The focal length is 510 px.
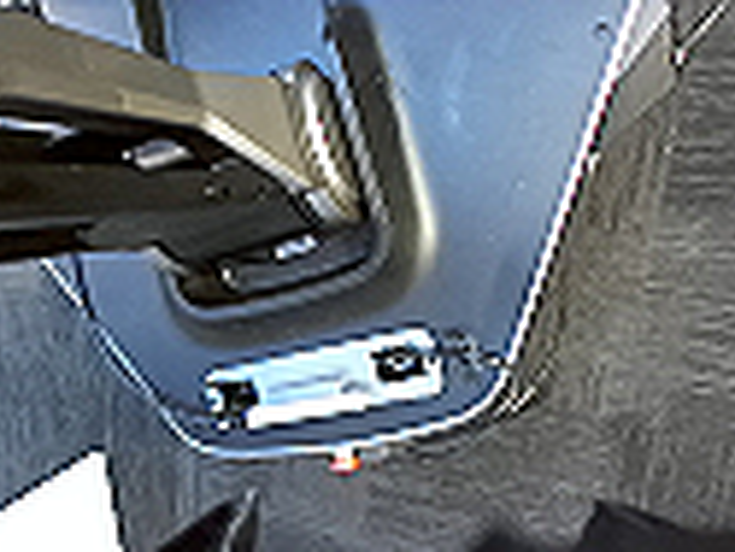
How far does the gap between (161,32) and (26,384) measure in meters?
0.799

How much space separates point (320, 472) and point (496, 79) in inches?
24.90

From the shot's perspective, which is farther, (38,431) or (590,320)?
(38,431)

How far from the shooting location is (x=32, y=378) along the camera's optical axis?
95.4cm

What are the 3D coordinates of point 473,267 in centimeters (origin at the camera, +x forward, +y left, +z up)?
(40.1, -8.1, 0.7)

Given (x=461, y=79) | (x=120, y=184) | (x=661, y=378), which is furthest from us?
(x=661, y=378)

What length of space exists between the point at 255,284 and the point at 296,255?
0.055m

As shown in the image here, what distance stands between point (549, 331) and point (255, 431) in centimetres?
39.5

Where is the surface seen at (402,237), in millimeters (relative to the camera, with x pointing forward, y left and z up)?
(406, -27, 30)

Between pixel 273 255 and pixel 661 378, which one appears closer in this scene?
pixel 273 255

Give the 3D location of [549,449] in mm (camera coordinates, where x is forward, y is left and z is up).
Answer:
(680, -235, -225)

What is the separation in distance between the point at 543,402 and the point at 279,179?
50.5 cm

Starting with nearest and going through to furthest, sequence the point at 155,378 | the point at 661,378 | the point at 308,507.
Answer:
the point at 155,378 < the point at 661,378 < the point at 308,507

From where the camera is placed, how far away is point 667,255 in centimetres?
61.2

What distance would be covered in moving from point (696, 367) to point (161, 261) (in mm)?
596

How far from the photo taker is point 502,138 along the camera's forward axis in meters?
0.388

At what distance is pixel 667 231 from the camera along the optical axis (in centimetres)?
60.9

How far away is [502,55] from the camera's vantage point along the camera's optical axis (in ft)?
1.262

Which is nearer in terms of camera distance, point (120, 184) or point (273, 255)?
point (120, 184)

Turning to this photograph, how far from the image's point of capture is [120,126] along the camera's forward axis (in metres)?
0.234

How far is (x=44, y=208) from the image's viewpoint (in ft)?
0.600

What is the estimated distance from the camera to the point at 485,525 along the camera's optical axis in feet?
2.360

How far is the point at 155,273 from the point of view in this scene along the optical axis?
0.485 meters
